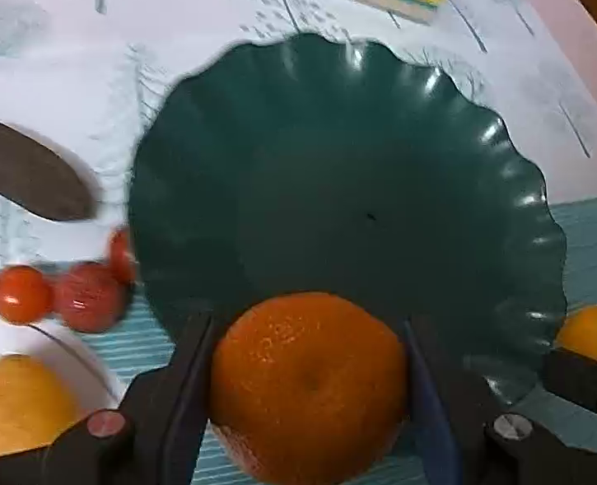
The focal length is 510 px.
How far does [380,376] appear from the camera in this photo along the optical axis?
0.096m

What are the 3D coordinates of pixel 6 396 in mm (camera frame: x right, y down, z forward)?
(-103, 57, 153)

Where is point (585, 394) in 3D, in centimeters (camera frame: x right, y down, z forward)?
(10.2, 5.6, 15.6)

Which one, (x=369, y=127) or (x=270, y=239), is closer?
(x=270, y=239)

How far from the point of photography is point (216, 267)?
0.764ft

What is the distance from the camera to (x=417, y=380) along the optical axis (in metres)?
0.096

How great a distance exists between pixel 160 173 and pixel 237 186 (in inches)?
1.71

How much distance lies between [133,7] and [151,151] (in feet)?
0.482

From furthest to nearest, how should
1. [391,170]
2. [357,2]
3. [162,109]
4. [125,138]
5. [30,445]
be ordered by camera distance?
[357,2], [391,170], [125,138], [162,109], [30,445]

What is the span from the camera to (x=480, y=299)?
0.859 ft

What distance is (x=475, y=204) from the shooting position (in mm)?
290

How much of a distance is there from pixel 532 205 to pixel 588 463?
243mm

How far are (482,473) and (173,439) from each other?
0.049m

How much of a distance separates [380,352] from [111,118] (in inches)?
8.94

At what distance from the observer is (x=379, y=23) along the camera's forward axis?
1.173ft

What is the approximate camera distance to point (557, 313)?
0.249m

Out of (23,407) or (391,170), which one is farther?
(391,170)

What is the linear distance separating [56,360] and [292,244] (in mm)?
128

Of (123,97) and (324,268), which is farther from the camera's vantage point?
(123,97)

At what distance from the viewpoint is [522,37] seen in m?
0.404

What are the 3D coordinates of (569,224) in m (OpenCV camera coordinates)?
(0.187, -0.010, 0.314)

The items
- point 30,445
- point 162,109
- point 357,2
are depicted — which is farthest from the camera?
point 357,2

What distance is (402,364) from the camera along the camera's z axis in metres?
0.102
